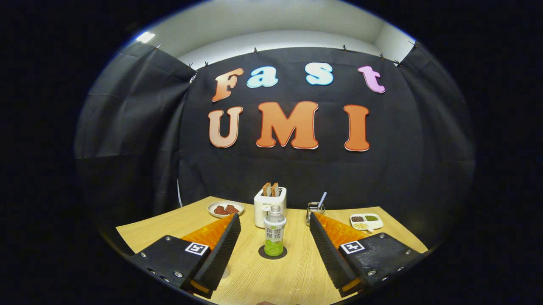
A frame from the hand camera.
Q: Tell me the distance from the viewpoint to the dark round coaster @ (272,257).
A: 0.293 meters
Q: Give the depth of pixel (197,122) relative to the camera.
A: 0.927 meters
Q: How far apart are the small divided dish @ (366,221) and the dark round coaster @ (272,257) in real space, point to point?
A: 0.445 meters
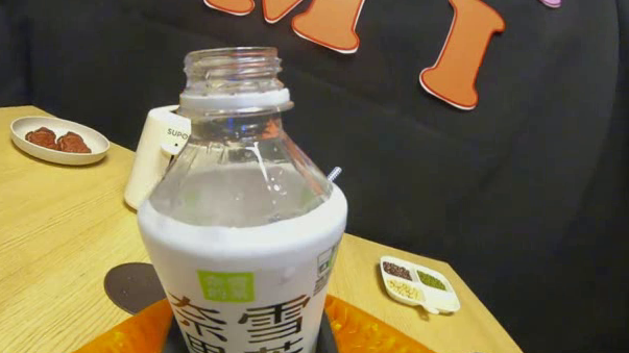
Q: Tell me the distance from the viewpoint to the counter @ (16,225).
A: 0.245 meters
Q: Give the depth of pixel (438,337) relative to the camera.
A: 0.395 meters
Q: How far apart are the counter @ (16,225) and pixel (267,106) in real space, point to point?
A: 0.338 meters
